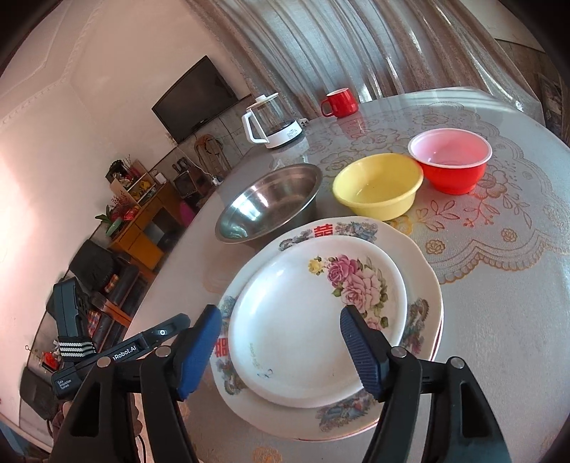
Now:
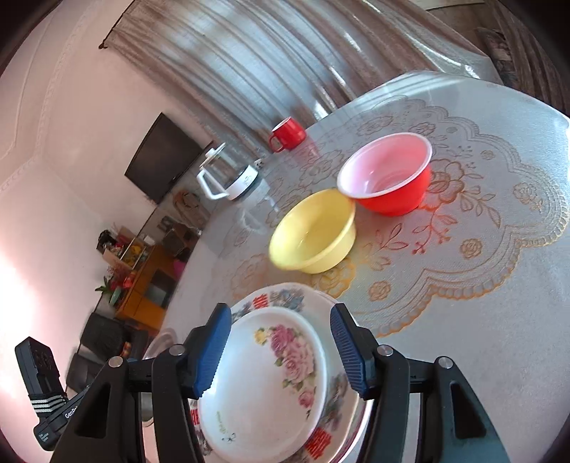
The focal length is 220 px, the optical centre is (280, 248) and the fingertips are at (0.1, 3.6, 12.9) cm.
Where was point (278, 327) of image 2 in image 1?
[339, 258]
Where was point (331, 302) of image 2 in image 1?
[408, 237]
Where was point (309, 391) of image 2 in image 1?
[374, 322]
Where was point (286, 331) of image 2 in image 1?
[349, 262]
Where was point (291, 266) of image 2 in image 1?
[357, 205]
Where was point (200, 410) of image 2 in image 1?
[229, 339]
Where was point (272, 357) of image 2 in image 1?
[329, 287]
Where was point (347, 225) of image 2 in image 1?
[417, 185]
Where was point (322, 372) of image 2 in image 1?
[402, 297]
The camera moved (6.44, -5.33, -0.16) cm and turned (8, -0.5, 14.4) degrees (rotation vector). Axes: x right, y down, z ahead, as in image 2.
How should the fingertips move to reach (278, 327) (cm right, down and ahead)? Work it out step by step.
Match in image 1: (339, 258)
Lens distortion: small
Without the rotation = (339, 258) rotated by (-8, 0.5, -14.4) degrees = (346, 273)
Shift in x = 346 − 278 = 68 px
Pixels from centre = 346 − 280 = 66 px
Depth = (focal length × move right − pixels from centre × move ahead) ÷ shift = (220 × 6.44 − 66 × (-0.16)) ÷ 68 = (1416.8 − (-10.56)) ÷ 68 = 1427.36 ÷ 68 = 21.0 cm
Right of the camera ≈ -0.2 cm
Down from the camera ≈ 7.8 cm
Offset = (right, down, depth) − fingertips = (-0.2, 7.8, 21.0) − (0.1, 3.6, 12.9) = (-0.3, 4.2, 8.1) cm
Is that point where the fingertips would close? no
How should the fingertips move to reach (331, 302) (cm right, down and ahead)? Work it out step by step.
Match in image 1: (408, 237)
Lens distortion: too large to triangulate
Estimated depth ≈ 15.8 cm
Right of the camera ≈ 3.9 cm
Down from the camera ≈ 4.0 cm
Offset = (right, down, depth) − fingertips = (3.9, 4.0, 15.8) − (0.1, 3.6, 12.9) = (3.8, 0.4, 2.9) cm
Is that point where the fingertips would close? no
